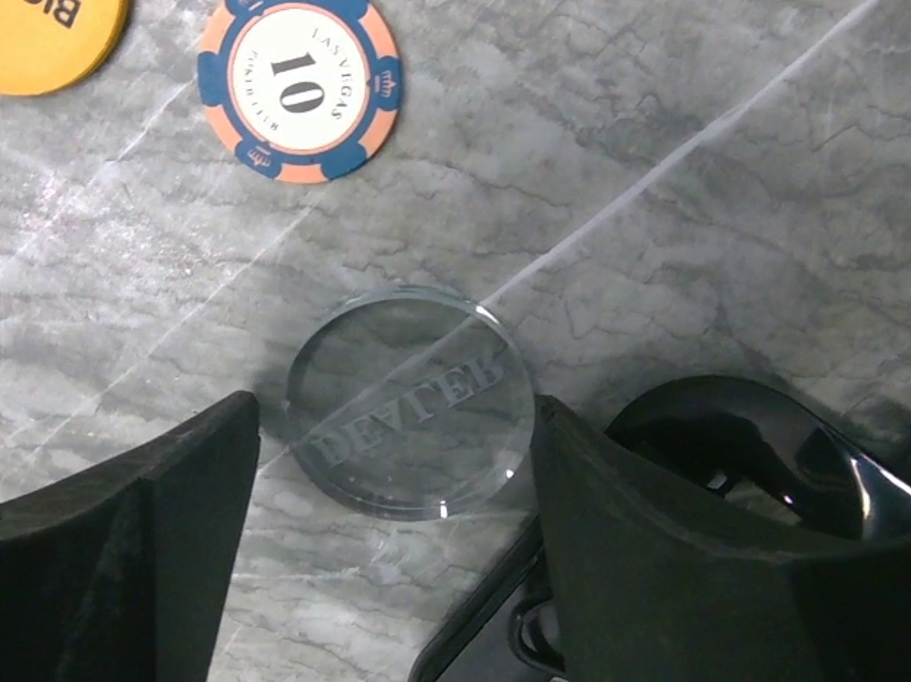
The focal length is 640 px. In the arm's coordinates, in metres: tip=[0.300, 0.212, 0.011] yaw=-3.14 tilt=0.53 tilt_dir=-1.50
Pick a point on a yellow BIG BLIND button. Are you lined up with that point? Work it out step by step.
Yellow BIG BLIND button: pixel (18, 34)
Going straight down, the gripper lands at: (392, 402)
Gap right in the picture ~ -0.071 m
Gap up in the picture ~ 0.081 m
Picture right, in the arm's axes = (cos(yaw), sin(yaw)) = (cos(-3.14), sin(-3.14)) = (-1.000, -0.002)
Picture up, in the arm's axes = (-sin(yaw), cos(yaw)) = (0.002, -1.000)
Move = gap right * picture right + gap up * picture up = -0.071 * (-1.000, -0.002) + 0.081 * (0.002, -1.000) = (0.071, -0.081) m
Target = tip + move = (0.300, 0.212) + (0.071, -0.081) = (0.371, 0.131) m
Distance to move = sqrt(0.071**2 + (-0.081)**2) = 0.108 m
Lined up (within 0.02 m)? 0.108 >= 0.02, so no
